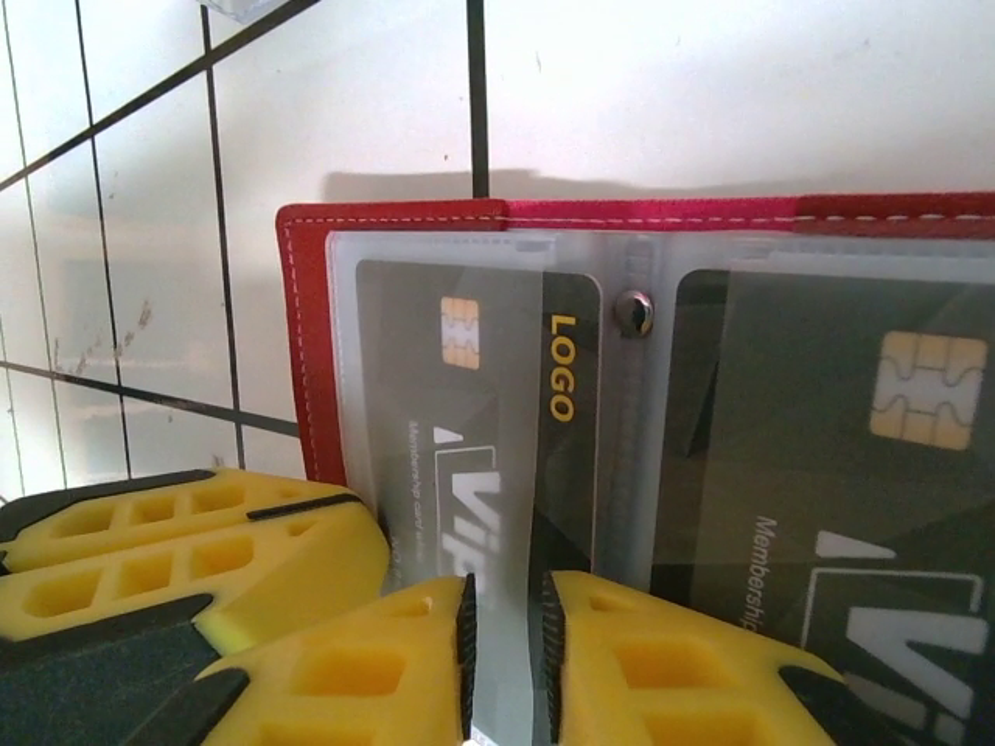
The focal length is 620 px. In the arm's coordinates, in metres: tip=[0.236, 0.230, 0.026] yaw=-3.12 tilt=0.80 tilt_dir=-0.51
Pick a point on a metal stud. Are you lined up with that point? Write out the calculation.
Metal stud: pixel (630, 313)
Going straight down, the gripper lands at: (532, 594)
Offset right in the picture ≈ 0.018 m
Offset up in the picture ≈ 0.044 m
Picture right, in the arm's axes = (cos(yaw), sin(yaw)) = (cos(-3.12), sin(-3.12)) = (-1.000, -0.022)
Picture up, in the arm's axes = (-sin(yaw), cos(yaw)) = (0.022, -1.000)
Move = offset right × picture right + offset up × picture up = 0.018 × (-1.000, -0.022) + 0.044 × (0.022, -1.000) = (-0.017, -0.044) m
Target = tip + move = (0.236, 0.230) + (-0.017, -0.044) = (0.219, 0.186) m
Length of the move = √((-0.017)² + (-0.044)²) = 0.047 m
Lined up (within 0.02 m)? 0.047 ≥ 0.02, so no
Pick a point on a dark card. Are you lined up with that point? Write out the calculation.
Dark card: pixel (465, 389)
Going straight down, the gripper lands at: (532, 594)
Offset right in the picture ≈ -0.011 m
Offset up in the picture ≈ 0.031 m
Picture right, in the arm's axes = (cos(yaw), sin(yaw)) = (cos(-3.12), sin(-3.12)) = (-1.000, -0.022)
Picture up, in the arm's axes = (-sin(yaw), cos(yaw)) = (0.022, -1.000)
Move = offset right × picture right + offset up × picture up = -0.011 × (-1.000, -0.022) + 0.031 × (0.022, -1.000) = (0.012, -0.031) m
Target = tip + move = (0.236, 0.230) + (0.012, -0.031) = (0.248, 0.199) m
Length of the move = √(0.012² + (-0.031)²) = 0.033 m
Lined up (within 0.02 m)? 0.033 ≥ 0.02, so no
